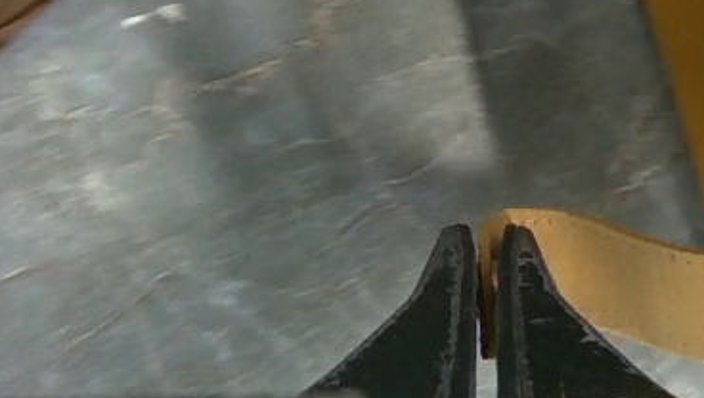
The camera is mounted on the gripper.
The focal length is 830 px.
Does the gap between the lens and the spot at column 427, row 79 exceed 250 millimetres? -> nope
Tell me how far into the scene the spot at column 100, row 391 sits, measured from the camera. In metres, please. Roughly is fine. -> From the viewpoint of this photo, the spot at column 100, row 391 is 0.16 metres away.
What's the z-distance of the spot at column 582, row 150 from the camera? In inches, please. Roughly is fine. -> The spot at column 582, row 150 lies at roughly 7 inches from the camera.
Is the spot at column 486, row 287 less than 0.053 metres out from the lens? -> nope
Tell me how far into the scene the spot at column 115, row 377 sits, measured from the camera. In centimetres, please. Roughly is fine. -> In this image, the depth of the spot at column 115, row 377 is roughly 16 centimetres.
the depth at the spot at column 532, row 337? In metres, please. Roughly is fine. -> Along the camera's viewing axis, the spot at column 532, row 337 is 0.09 metres out.
